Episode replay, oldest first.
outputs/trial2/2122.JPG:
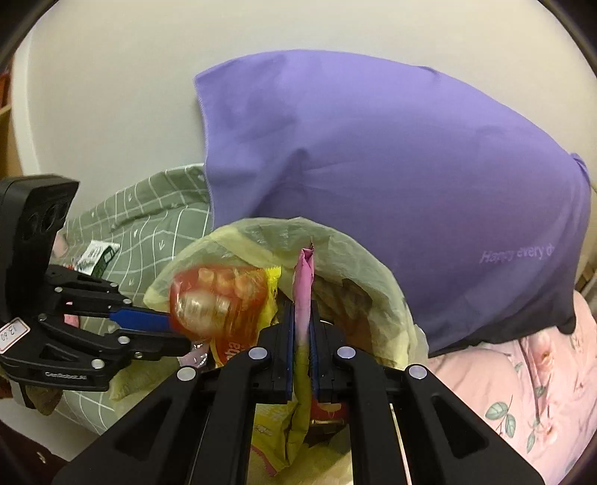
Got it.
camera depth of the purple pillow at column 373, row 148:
22.8 cm
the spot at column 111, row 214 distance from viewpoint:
38.0 cm
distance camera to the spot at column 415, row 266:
30.0 cm
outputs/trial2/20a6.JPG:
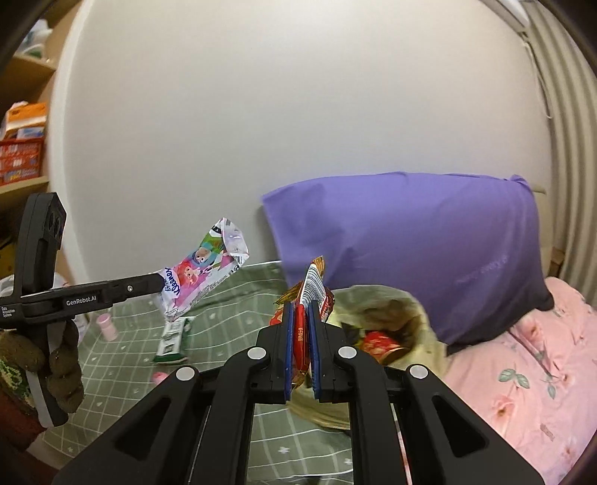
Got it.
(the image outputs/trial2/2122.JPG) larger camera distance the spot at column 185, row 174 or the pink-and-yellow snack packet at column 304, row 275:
the spot at column 185, row 174
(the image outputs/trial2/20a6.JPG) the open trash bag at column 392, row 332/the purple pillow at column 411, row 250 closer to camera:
the open trash bag
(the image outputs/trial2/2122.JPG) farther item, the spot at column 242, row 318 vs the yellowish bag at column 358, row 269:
the spot at column 242, row 318
